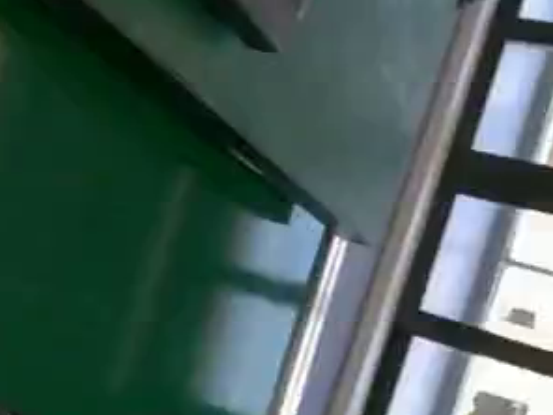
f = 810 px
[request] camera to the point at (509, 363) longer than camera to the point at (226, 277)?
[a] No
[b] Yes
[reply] [b] Yes
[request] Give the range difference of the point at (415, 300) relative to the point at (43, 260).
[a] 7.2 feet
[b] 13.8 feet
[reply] [a] 7.2 feet
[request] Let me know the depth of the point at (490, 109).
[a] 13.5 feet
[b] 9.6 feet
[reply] [b] 9.6 feet
